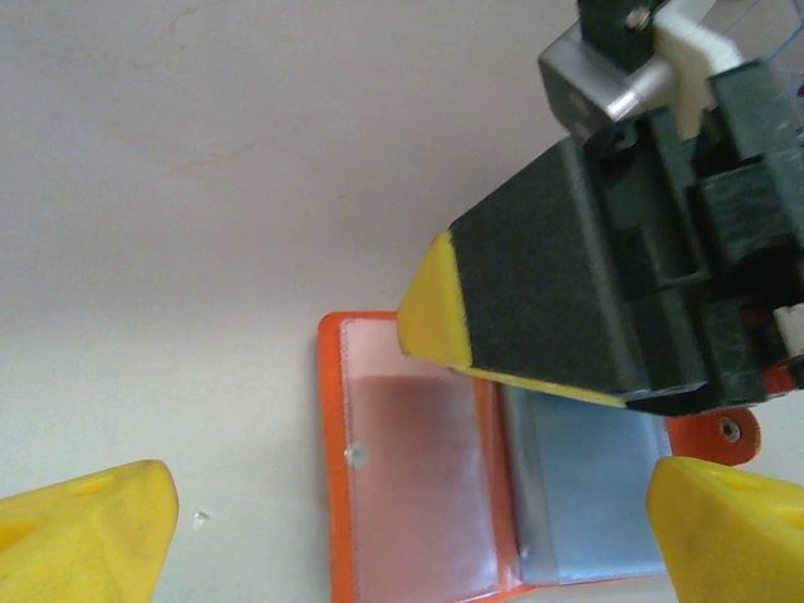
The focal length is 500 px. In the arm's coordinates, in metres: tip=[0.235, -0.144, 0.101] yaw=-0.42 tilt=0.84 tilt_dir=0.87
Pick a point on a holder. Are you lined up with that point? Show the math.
Holder: at (333, 466)
Spot straight below the gripper: (342, 483)
Error right in the image ≈ -0.003 m
Error up in the image ≈ 0.005 m
Image right, in the arm's axes = (cos(yaw), sin(yaw)) = (cos(-0.42), sin(-0.42)) = (0.913, -0.408)
Image up, in the arm's axes = (-sin(yaw), cos(yaw)) = (0.408, 0.913)
Move = error right × image right + error up × image up = -0.003 × (0.913, -0.408) + 0.005 × (0.408, 0.913) = (-0.001, 0.006) m
Goal = tip + move = (0.235, -0.144) + (-0.001, 0.006) = (0.234, -0.138) m
Length of the move = √((-0.001)² + 0.006²) = 0.006 m
Lined up (within 0.02 m)? 0.006 < 0.02, so yes
